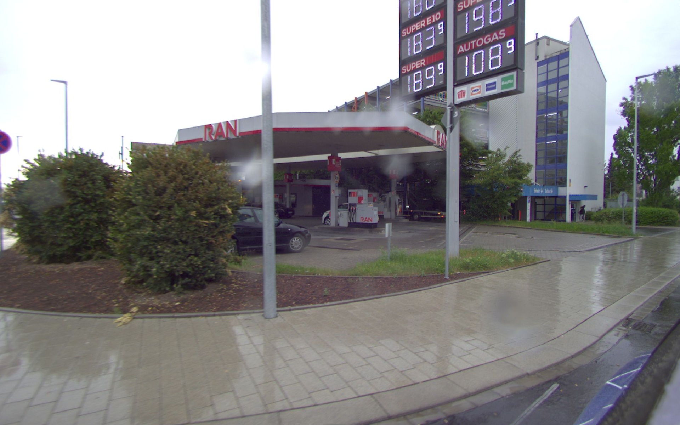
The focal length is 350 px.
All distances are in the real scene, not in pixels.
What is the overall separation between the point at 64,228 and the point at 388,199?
2407 centimetres

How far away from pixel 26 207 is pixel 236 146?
1373 centimetres

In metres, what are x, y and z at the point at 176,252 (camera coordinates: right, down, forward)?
(-2.36, 0.63, 5.23)

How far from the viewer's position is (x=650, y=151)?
36344 mm

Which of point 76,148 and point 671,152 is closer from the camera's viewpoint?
point 76,148

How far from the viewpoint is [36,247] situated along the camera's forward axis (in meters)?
7.52

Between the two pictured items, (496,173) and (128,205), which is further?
(496,173)

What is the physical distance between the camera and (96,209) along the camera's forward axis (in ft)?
25.1

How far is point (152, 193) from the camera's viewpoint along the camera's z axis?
16.8 feet

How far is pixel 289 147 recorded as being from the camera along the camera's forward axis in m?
21.4

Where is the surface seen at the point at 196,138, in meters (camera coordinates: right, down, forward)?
(-7.48, -3.65, 18.97)

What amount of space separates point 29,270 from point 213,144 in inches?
547

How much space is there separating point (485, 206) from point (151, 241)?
83.4 ft

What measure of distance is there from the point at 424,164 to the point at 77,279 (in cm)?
2723

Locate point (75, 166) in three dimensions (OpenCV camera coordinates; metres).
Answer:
(-5.59, -0.88, 7.57)

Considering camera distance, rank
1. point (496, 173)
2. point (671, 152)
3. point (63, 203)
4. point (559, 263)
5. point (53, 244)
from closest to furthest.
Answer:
point (63, 203)
point (53, 244)
point (559, 263)
point (496, 173)
point (671, 152)

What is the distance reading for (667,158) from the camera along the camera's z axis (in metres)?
35.1

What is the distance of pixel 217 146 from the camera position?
67.5 ft

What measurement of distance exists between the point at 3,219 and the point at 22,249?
33.8 inches

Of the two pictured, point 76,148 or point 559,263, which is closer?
point 76,148

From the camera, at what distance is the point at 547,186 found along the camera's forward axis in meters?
35.0

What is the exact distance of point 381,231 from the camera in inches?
707

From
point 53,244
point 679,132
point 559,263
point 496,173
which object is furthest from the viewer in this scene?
point 679,132
